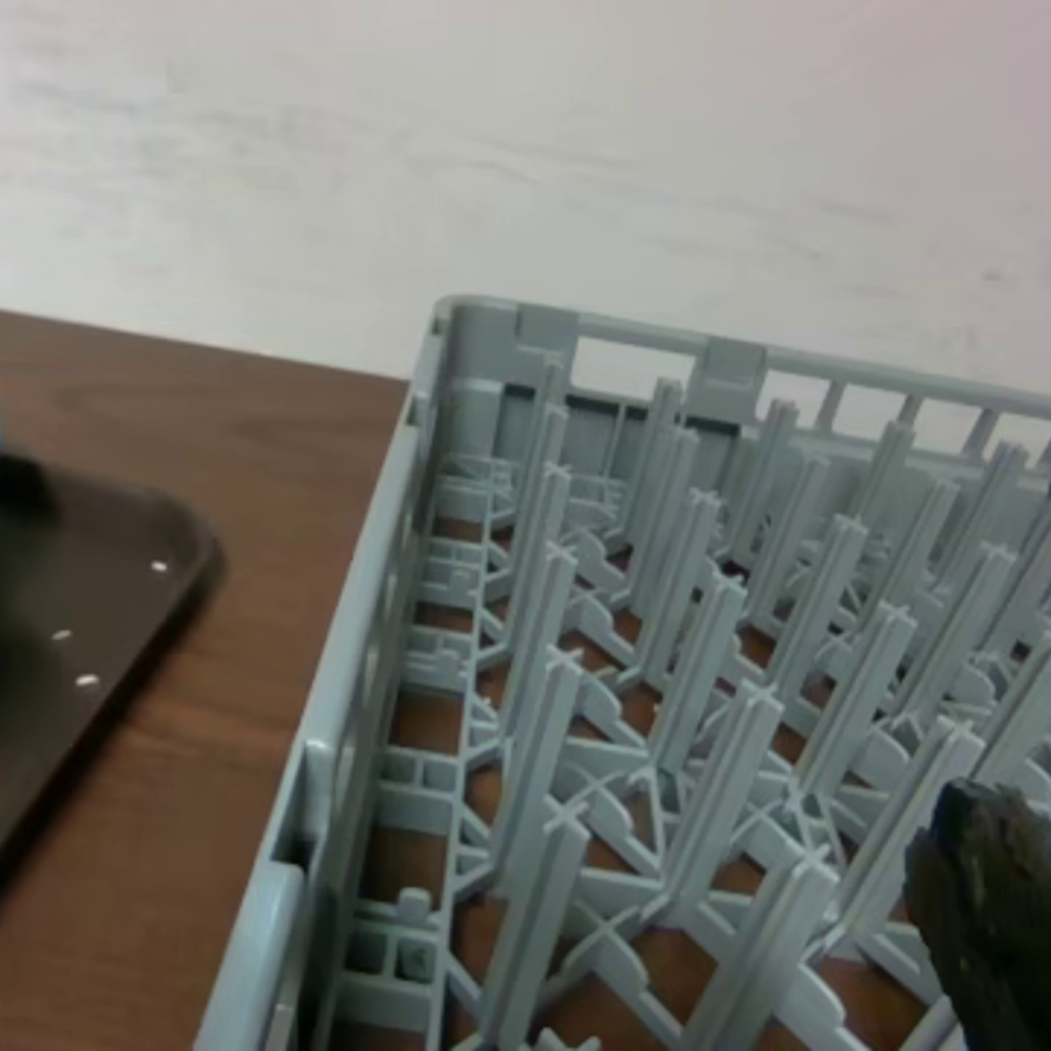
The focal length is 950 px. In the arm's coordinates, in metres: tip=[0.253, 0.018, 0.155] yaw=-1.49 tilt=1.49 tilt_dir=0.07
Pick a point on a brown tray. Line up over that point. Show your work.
Brown tray: at (144, 570)
Spot straight below the gripper: below the image
Error right in the image ≈ -0.110 m
Error up in the image ≈ 0.271 m
Image right, in the arm's axes = (cos(yaw), sin(yaw)) = (cos(-1.49), sin(-1.49)) = (0.081, -0.997)
Image up, in the arm's axes = (-sin(yaw), cos(yaw)) = (0.997, 0.081)
Move = error right × image right + error up × image up = -0.110 × (0.081, -0.997) + 0.271 × (0.997, 0.081) = (0.261, 0.132) m
New position = tip + move = (0.253, 0.018) + (0.261, 0.132) = (0.514, 0.150) m
Length of the move = √(0.261² + 0.132²) = 0.292 m
Lined up before the move (within 0.02 m)? 0.292 ≥ 0.02, so no
